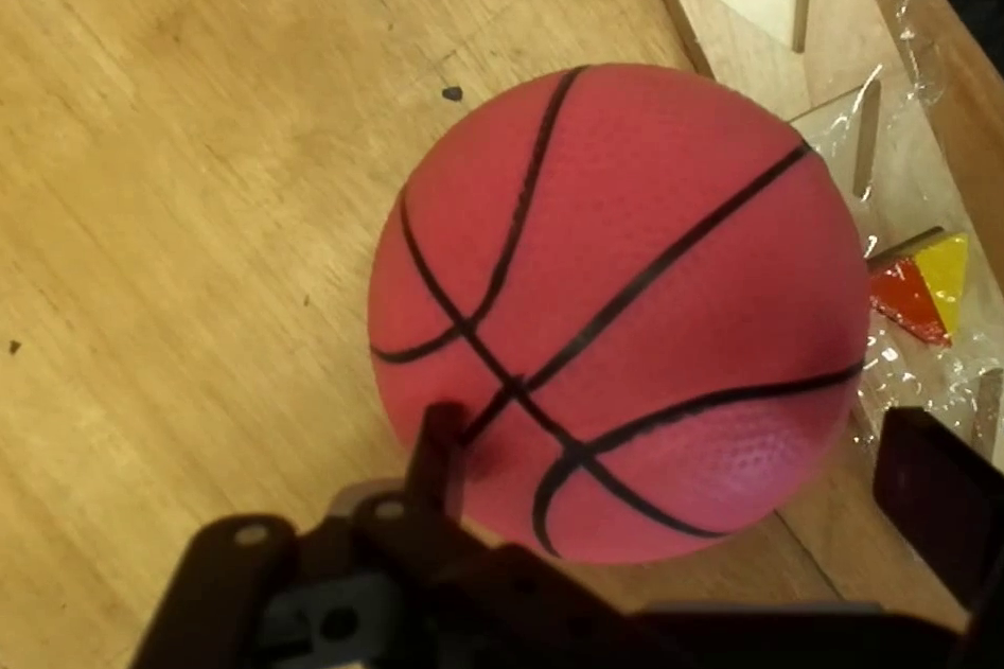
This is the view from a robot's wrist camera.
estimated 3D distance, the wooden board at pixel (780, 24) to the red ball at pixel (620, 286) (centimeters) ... 13.5
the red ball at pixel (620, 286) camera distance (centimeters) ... 14.5
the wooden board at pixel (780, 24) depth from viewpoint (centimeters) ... 23.3
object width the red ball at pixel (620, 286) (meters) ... 0.107
